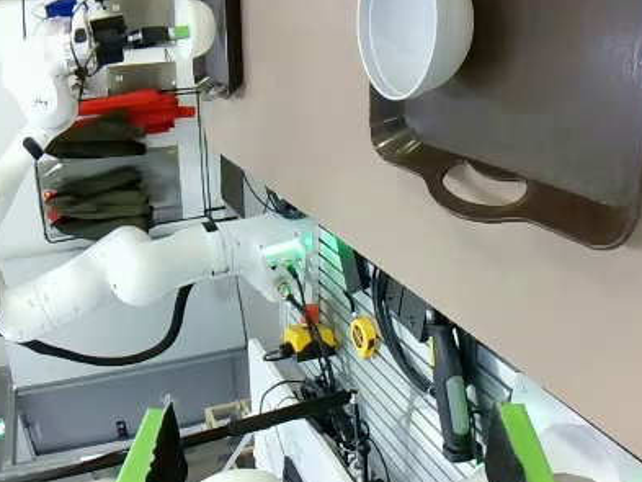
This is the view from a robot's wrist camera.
Give me the depth of the surface at (23,371).
[A] 479.7 cm
[B] 952.6 cm
[C] 1891.7 cm
[D] 241.6 cm
[A]

Which object lies further away from the lens, the surface at (92,138) or the surface at (464,203)?
[A] the surface at (92,138)
[B] the surface at (464,203)
[A]

How far back from the lens is the surface at (370,43)?
[A] 75.6 cm
[B] 128.4 cm
[C] 44.5 cm
[C]

Depth ordering question: the surface at (240,384) in front of the surface at (513,307) relative to the camera?
[A] Yes
[B] No
[B]

Determine whether the surface at (405,355) is located at a distance greater than 49 cm from the camera.
[A] No
[B] Yes
[B]

